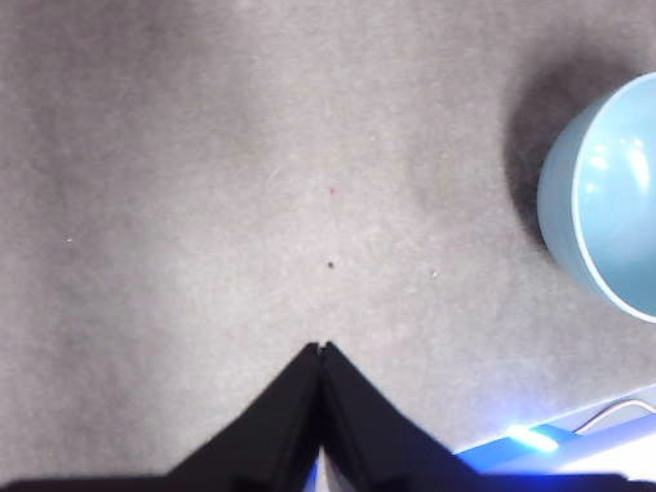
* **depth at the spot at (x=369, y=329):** 29.7 centimeters.
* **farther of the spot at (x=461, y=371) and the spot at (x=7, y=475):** The spot at (x=461, y=371).
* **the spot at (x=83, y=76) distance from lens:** 25.1 centimeters.
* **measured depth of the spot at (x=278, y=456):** 8.3 centimeters.
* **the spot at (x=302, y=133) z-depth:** 28.2 centimeters.
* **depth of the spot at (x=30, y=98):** 24.5 centimeters.
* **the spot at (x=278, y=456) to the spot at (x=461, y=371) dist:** 24.7 centimeters.
